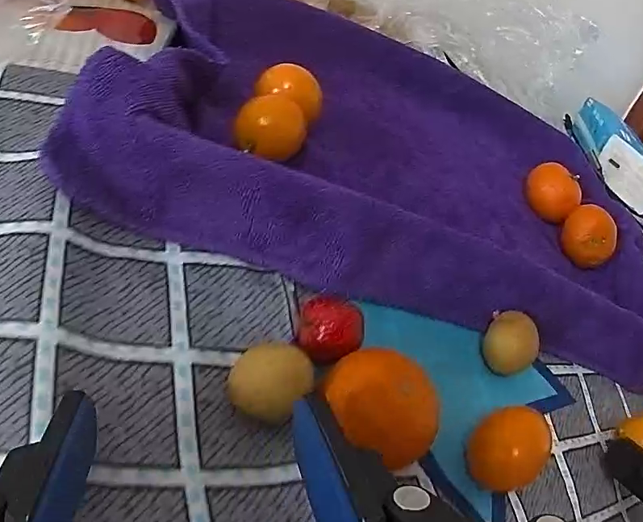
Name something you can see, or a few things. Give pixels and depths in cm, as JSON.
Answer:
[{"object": "red fruit", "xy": [331, 324], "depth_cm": 15.9}]

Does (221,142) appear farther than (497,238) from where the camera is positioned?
No

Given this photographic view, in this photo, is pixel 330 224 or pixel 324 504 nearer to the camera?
pixel 324 504

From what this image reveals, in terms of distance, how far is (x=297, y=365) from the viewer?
0.458 ft

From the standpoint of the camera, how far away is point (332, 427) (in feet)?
0.322

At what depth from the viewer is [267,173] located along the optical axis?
0.533 feet

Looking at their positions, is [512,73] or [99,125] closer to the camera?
[99,125]

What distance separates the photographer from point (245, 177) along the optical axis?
0.528 ft

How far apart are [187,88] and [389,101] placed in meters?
0.172

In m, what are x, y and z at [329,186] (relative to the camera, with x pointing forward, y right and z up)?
(0.170, 0.003, 0.025)

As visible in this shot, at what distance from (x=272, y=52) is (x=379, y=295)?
0.610 feet

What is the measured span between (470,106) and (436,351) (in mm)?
233

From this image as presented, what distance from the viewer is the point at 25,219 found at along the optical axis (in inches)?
5.62

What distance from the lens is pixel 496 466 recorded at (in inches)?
6.07

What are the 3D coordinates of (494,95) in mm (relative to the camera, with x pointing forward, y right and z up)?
(362, 142, 128)

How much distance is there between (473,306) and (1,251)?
0.603 ft

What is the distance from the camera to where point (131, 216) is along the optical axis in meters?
0.164

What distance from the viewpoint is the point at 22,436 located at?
4.08 inches
